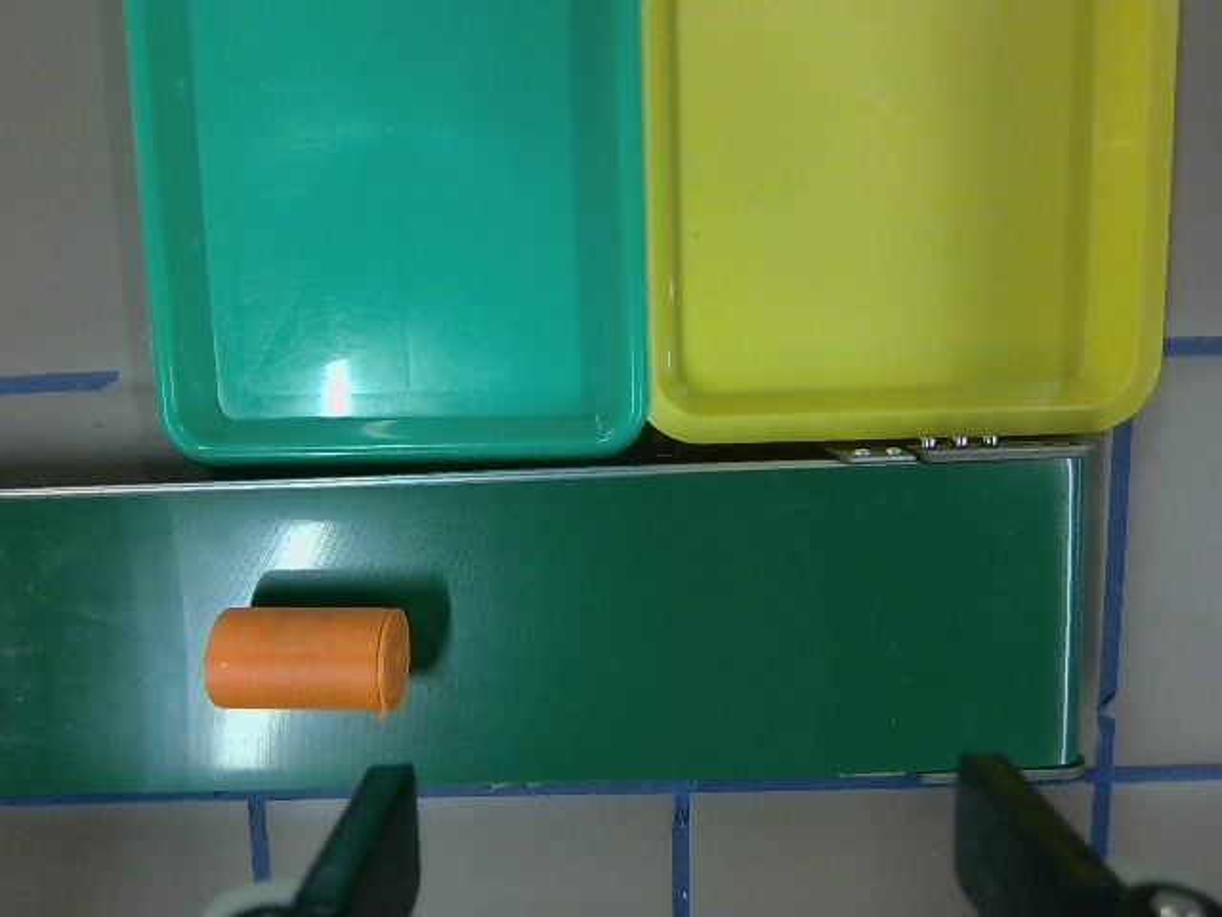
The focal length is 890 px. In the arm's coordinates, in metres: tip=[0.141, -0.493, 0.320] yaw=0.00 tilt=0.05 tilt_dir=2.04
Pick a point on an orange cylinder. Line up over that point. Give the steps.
Orange cylinder: pixel (270, 658)
Going straight down, the gripper lands at: (654, 543)
Error right in the image ≈ -0.175 m
Error up in the image ≈ -0.045 m
Image right, in the arm's axes = (cos(yaw), sin(yaw)) = (cos(0.00), sin(0.00)) = (1.000, 0.000)
Image up, in the arm's axes = (-sin(yaw), cos(yaw)) = (0.000, 1.000)
Move = error right × image right + error up × image up = -0.175 × (1.000, 0.000) + (-0.045) × (0.000, 1.000) = (-0.175, -0.045) m
Goal = tip + move = (0.141, -0.493) + (-0.175, -0.045) = (-0.034, -0.538) m
Distance to move = √((-0.175)² + (-0.045)²) = 0.181 m
Lined up already (within 0.02 m)? 0.181 ≥ 0.02, so no
